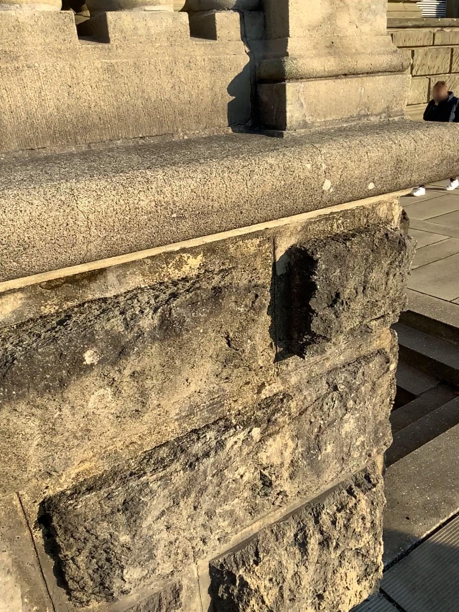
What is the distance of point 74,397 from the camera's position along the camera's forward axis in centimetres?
92

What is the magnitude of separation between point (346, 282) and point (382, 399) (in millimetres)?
536

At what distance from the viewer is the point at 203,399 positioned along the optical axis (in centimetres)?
127

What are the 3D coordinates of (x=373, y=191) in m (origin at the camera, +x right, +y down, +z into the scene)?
(0.35, -0.26, 1.23)

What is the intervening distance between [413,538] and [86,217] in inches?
83.8

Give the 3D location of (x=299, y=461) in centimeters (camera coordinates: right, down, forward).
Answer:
(20, 45, 142)

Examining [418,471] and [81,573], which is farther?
[418,471]

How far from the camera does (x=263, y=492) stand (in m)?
1.39

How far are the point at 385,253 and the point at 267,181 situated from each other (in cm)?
49

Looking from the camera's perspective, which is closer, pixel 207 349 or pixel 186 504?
pixel 207 349

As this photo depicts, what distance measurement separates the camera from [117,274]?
105cm

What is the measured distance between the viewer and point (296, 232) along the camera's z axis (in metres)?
1.28

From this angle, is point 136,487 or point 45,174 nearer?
point 45,174

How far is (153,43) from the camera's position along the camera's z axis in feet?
3.56

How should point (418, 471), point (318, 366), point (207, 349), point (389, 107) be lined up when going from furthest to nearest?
point (418, 471), point (318, 366), point (389, 107), point (207, 349)

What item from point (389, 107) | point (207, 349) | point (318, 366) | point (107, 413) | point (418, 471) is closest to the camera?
point (107, 413)

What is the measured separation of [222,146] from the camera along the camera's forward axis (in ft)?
3.52

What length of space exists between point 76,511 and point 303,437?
2.10 feet

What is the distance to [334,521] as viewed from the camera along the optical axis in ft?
5.41

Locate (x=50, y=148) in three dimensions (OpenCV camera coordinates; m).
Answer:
(-0.36, -0.30, 1.02)

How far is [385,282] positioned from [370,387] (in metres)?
0.38

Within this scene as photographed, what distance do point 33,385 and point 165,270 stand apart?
0.37 m

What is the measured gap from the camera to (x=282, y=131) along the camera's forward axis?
120cm
